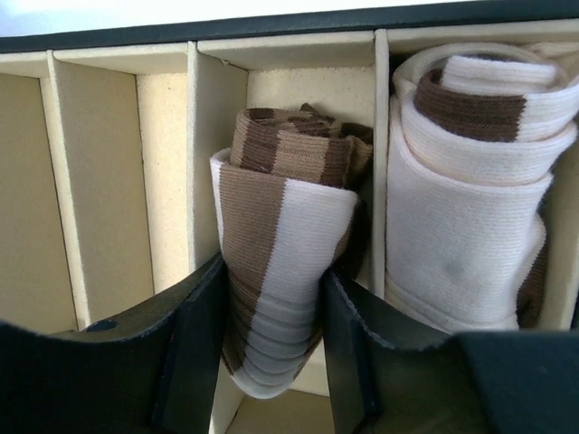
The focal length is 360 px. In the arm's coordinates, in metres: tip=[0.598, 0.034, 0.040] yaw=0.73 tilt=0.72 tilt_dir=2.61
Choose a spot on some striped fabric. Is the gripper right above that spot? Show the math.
Striped fabric: pixel (483, 112)
Spot straight below the gripper: (274, 261)
Offset right in the image: about 0.064 m
Offset up in the image: about 0.055 m
Image right, in the arm's axes = (cos(yaw), sin(yaw)) = (cos(0.73), sin(0.73)) = (0.745, 0.667)
Image up, in the arm's axes = (-sin(yaw), cos(yaw)) = (-0.667, 0.745)
Move = offset right * image right + offset up * image up = 0.064 * (0.745, 0.667) + 0.055 * (-0.667, 0.745) = (0.011, 0.084) m
New position = tip + move = (0.598, 0.034) + (0.011, 0.084) = (0.609, 0.118) m
Distance to move = sqrt(0.011^2 + 0.084^2) = 0.085 m
Lined up (within 0.02 m)? 0.085 >= 0.02, so no
